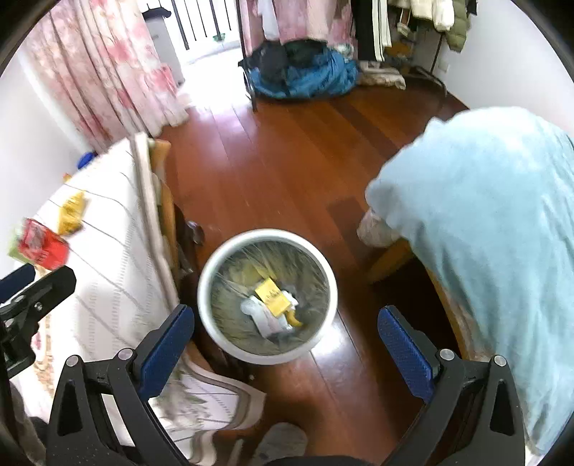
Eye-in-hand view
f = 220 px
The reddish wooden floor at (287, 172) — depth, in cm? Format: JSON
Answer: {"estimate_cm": 81.9}
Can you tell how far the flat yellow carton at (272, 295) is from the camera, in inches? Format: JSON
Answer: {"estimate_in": 22.2}
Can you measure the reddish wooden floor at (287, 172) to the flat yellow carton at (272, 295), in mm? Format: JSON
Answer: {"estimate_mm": 481}
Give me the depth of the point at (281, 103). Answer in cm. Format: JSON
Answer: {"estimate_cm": 103.1}
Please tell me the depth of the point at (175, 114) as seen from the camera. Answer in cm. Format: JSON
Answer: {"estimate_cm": 99.5}
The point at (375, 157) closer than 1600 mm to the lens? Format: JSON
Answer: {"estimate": true}
